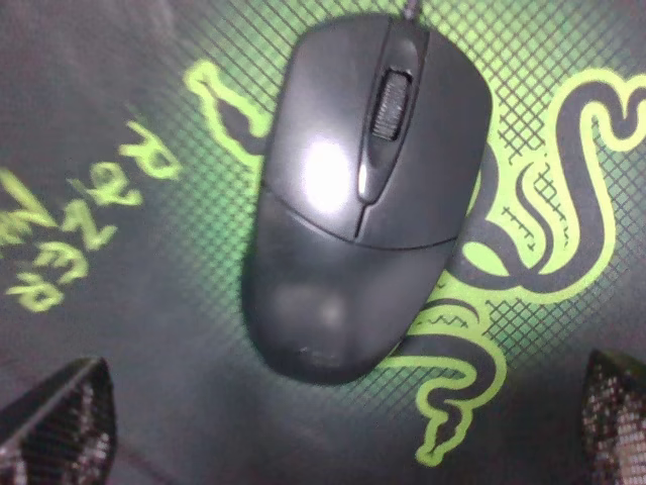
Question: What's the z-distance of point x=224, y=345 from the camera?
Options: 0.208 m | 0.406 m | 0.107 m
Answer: 0.208 m

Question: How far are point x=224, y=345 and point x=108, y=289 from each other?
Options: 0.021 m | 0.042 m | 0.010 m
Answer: 0.042 m

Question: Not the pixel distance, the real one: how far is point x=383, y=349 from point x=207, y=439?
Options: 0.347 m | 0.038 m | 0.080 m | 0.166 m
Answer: 0.080 m

